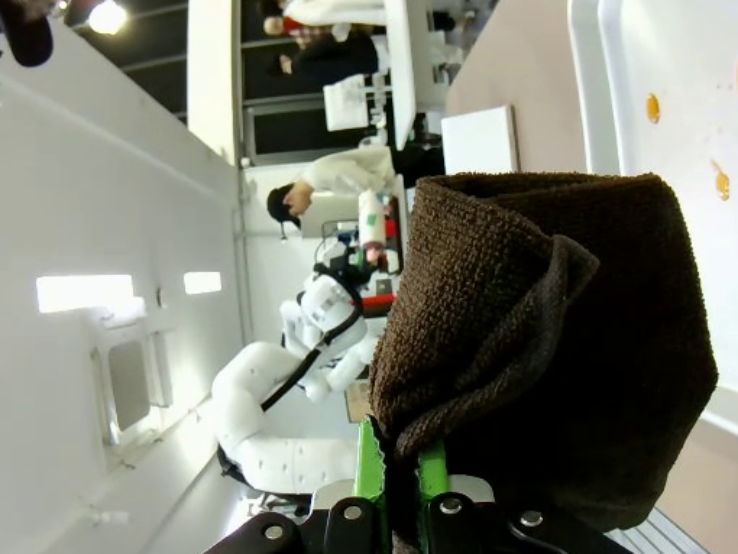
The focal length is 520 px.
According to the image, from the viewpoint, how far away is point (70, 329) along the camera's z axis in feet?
8.153

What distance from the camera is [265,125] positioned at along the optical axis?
20.597 feet

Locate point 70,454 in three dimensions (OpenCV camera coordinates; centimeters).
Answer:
(-151.8, 88.7, 227.6)

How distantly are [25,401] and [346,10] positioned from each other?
3130 millimetres

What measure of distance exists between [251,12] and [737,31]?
677.0cm

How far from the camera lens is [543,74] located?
22.75 inches

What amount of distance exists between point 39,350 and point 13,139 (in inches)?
40.18

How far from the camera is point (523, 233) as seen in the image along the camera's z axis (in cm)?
11.0

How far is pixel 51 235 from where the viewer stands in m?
2.390

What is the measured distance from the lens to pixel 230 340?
5351mm

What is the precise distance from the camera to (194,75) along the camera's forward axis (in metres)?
5.884

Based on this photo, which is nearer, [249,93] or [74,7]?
[74,7]

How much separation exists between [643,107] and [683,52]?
7.2cm

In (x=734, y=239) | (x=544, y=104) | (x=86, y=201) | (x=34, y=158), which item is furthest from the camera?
(x=86, y=201)

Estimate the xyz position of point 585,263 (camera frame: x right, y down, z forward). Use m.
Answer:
(0.048, -0.003, 0.111)

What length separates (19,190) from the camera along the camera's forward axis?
212.4cm

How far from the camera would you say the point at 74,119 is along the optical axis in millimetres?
2642

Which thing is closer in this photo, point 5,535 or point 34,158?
point 5,535

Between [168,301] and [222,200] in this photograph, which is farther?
[222,200]

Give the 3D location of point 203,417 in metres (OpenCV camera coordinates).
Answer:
(-1.411, 1.183, 4.240)

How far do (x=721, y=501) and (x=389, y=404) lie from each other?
31.3 cm

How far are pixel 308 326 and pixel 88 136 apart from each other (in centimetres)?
240.0

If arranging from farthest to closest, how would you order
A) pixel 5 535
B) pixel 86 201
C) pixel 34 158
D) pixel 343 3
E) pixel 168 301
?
pixel 168 301 → pixel 343 3 → pixel 86 201 → pixel 34 158 → pixel 5 535
